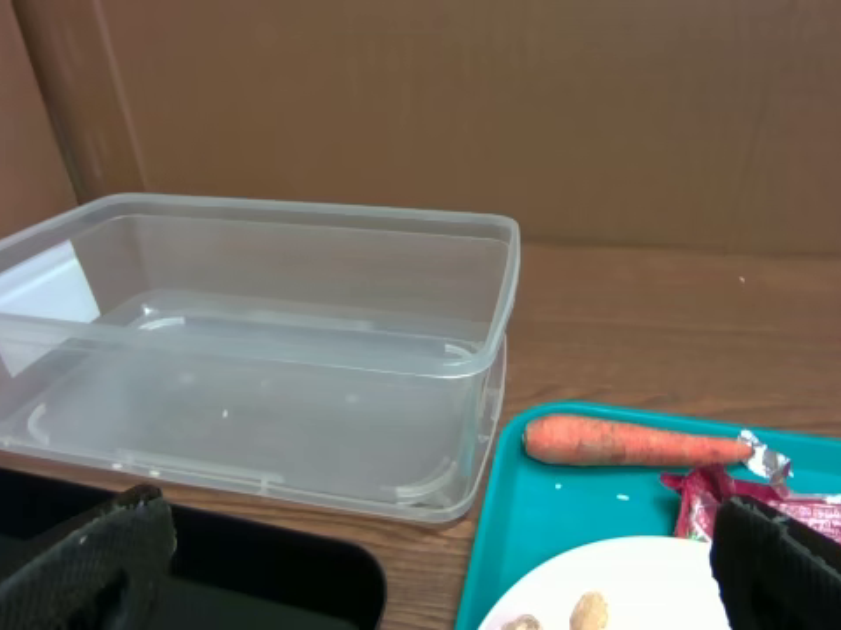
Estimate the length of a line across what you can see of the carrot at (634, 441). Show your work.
True span ≈ 12.6 cm
Endpoints: (522, 439), (741, 443)
Span in the image = √((741 - 522)² + (443 - 439)²) = 219 px
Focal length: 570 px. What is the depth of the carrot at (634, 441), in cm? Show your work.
Distance from the camera = focal length · true span / span in the image = 570 · 12.6 / 219 = 32.8 cm
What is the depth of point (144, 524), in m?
0.09
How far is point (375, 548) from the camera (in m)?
0.28
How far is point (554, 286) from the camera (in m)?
0.53
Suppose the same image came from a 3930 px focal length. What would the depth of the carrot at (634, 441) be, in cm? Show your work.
Distance from the camera = focal length · true span / span in the image = 3930 · 12.6 / 219 = 226.1 cm
